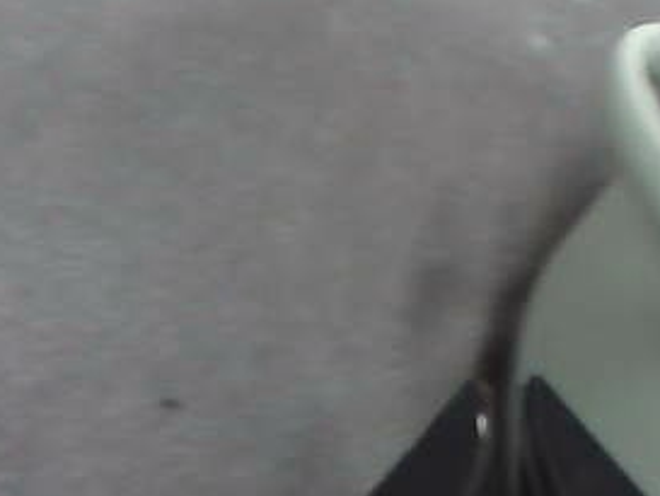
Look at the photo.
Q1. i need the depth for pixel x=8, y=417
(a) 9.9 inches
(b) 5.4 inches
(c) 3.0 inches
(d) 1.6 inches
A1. a

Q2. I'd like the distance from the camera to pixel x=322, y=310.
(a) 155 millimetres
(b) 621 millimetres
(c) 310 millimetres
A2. c

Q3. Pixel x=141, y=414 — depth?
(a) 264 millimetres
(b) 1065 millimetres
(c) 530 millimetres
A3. a

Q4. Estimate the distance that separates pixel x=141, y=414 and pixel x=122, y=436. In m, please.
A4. 0.008 metres.

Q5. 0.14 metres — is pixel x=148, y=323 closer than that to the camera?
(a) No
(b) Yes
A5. a

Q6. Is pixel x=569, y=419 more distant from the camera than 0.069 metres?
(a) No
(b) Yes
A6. b

